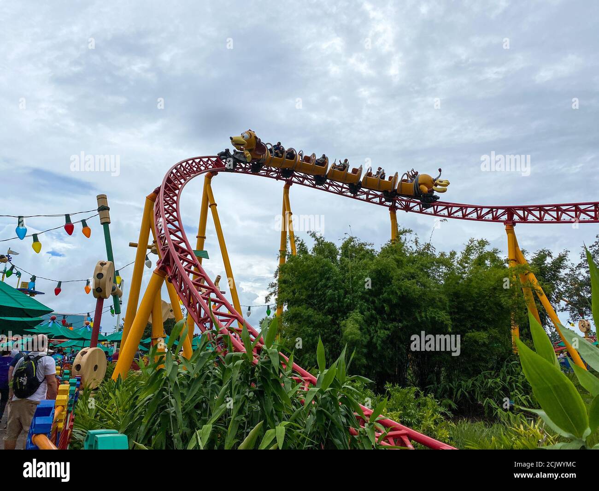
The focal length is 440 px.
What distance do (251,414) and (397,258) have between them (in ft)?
24.1

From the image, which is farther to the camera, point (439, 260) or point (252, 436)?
point (439, 260)

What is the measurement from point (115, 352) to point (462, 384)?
35.6ft

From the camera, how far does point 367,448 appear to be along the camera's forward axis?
3.15m

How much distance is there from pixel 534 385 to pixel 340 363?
2292 millimetres

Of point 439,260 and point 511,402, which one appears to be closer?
point 511,402

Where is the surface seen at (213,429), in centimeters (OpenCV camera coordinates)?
(-56, 120, 286)

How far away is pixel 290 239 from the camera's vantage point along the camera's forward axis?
493 inches

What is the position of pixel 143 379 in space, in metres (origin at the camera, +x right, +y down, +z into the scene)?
(-1.65, 1.41, 4.64)

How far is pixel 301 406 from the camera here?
339cm

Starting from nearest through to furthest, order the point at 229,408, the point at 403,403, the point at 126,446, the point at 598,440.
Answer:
the point at 126,446 < the point at 598,440 < the point at 229,408 < the point at 403,403

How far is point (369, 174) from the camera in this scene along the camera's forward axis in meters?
14.1

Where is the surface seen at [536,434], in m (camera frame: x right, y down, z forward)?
(2.34, 1.87, 4.36)

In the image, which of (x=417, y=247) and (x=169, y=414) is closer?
(x=169, y=414)

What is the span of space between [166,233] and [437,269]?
6.62 metres

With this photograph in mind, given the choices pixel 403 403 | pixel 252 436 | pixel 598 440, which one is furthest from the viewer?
pixel 403 403

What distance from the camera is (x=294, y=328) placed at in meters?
9.43

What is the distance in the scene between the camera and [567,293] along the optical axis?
21.5 m

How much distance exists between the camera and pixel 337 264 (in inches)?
401

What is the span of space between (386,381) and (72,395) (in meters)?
6.05

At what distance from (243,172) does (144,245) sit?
416cm

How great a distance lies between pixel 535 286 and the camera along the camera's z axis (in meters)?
11.1

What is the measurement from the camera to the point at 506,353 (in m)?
10.2
